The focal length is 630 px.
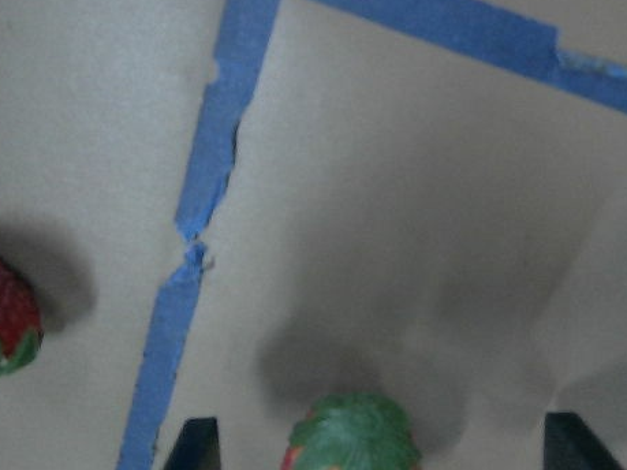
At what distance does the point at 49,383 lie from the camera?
0.173m

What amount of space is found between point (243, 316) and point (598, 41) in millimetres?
95

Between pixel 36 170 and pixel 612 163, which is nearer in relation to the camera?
pixel 612 163

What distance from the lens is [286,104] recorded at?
0.125 m

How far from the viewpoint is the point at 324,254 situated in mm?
139

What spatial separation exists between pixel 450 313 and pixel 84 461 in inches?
4.57

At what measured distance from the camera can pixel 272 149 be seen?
0.130 m

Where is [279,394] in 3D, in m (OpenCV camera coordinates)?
(-0.008, 0.040, 0.160)

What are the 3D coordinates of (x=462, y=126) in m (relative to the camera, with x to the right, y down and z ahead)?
(0.028, -0.021, 0.120)

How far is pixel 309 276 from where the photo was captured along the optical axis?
0.142 metres

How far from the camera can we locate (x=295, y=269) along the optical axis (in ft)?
0.467

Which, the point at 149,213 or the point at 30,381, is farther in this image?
the point at 30,381

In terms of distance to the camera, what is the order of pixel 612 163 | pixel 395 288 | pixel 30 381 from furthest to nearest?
1. pixel 30 381
2. pixel 395 288
3. pixel 612 163

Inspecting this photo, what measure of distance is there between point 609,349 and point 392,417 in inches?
1.94

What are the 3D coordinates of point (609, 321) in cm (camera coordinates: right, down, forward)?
(6.3, 1.8, 13.3)

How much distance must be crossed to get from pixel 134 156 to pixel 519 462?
11.6 cm

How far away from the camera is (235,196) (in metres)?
0.136

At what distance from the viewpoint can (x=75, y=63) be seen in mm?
129

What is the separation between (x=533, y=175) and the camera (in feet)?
0.399

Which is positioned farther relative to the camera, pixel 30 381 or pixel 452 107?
pixel 30 381

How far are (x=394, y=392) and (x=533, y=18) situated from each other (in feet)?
0.295

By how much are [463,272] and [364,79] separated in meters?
0.046

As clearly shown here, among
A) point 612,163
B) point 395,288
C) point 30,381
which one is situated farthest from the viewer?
point 30,381
